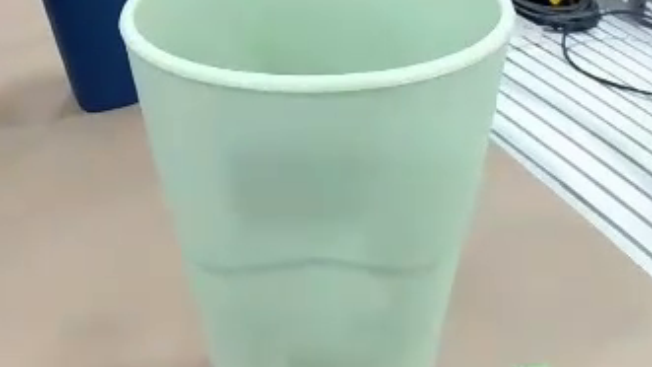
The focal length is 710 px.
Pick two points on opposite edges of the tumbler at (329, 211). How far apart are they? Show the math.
Actual span ≈ 7.1 cm
Opposite edges: (183, 250), (481, 171)
Span in the image = √((481 - 183)² + (250 - 171)²) = 308 px
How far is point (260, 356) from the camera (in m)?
0.175
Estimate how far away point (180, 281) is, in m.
0.314
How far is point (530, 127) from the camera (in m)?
0.667
